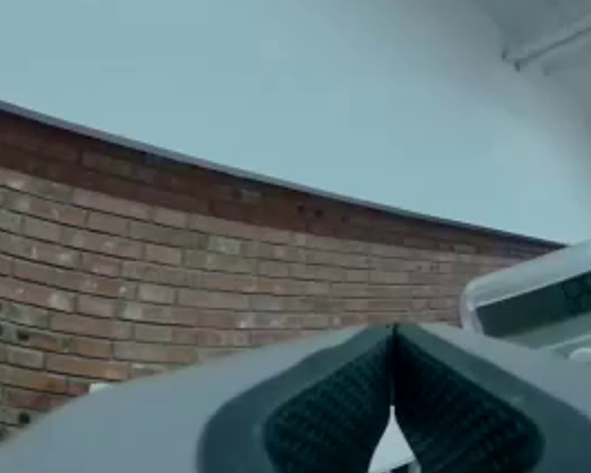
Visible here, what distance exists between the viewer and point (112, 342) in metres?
0.972

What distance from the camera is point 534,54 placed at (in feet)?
5.680

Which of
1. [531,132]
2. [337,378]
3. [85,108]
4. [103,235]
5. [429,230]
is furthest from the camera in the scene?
[531,132]

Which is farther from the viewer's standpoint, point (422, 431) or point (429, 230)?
point (429, 230)

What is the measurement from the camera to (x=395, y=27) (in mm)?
1363

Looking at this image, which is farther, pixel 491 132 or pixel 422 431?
pixel 491 132

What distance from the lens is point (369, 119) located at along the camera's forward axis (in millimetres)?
1253

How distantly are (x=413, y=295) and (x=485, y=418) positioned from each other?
4.907ft

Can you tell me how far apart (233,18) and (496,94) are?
1.657 m

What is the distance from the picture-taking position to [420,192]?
4.432ft

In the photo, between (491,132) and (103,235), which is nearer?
(103,235)

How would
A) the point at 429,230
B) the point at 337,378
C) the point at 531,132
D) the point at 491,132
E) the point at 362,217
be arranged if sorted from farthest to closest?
the point at 531,132 > the point at 491,132 > the point at 429,230 > the point at 362,217 > the point at 337,378

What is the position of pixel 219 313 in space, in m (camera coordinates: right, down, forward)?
(-0.241, 0.244, 1.111)

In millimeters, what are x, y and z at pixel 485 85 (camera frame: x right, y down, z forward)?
(1130, -900, 1674)

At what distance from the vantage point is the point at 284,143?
108.8cm

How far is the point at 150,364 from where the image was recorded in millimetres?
1011

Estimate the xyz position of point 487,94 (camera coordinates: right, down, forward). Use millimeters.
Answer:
(1143, -842, 1682)

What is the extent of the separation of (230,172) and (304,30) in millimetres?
619

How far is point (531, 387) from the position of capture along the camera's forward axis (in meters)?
0.065

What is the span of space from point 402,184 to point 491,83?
3.773 ft

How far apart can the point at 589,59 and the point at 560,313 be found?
3448mm

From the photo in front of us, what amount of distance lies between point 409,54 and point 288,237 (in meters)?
1.043

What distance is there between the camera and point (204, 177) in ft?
3.651
